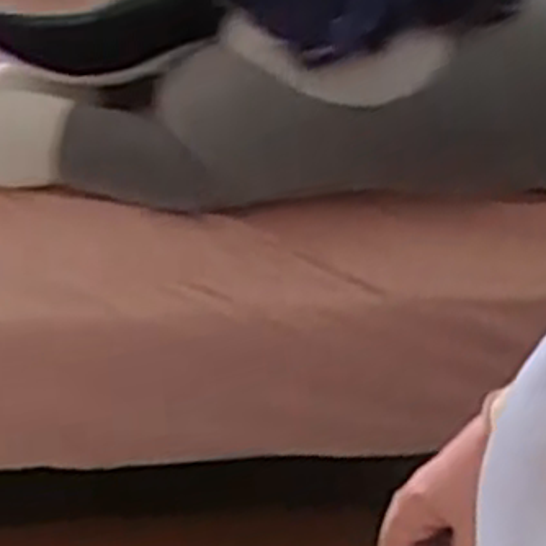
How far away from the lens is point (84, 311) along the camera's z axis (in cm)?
106.5

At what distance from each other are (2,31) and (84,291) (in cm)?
28.2

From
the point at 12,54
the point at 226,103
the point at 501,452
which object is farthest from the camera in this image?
the point at 12,54

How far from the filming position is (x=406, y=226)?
1028 millimetres

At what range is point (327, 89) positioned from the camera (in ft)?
3.260

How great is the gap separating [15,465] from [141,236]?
0.989 feet

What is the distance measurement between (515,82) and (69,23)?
1.473ft

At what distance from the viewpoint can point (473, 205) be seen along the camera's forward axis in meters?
1.030

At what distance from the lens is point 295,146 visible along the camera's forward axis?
1007 millimetres

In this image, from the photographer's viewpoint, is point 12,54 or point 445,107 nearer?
point 445,107

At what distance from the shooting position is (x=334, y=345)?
3.422 ft

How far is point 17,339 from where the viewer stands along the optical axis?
42.15 inches

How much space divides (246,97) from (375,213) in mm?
157

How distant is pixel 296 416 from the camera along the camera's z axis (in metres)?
1.094

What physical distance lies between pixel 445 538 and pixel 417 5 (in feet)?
1.756

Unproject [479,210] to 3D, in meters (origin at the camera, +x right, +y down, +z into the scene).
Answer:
(0.190, -0.057, 1.030)

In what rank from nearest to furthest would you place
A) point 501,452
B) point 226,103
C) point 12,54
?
point 501,452 < point 226,103 < point 12,54

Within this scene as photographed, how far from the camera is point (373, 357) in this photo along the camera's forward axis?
1048 mm

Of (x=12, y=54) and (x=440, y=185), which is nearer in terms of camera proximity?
(x=440, y=185)

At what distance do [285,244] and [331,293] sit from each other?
0.062 m

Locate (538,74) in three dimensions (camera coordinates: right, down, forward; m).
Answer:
(0.232, -0.173, 0.992)

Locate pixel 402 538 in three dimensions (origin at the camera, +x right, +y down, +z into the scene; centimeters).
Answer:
(7.5, 15.4, 63.3)

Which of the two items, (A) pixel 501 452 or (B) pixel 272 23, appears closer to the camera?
(A) pixel 501 452
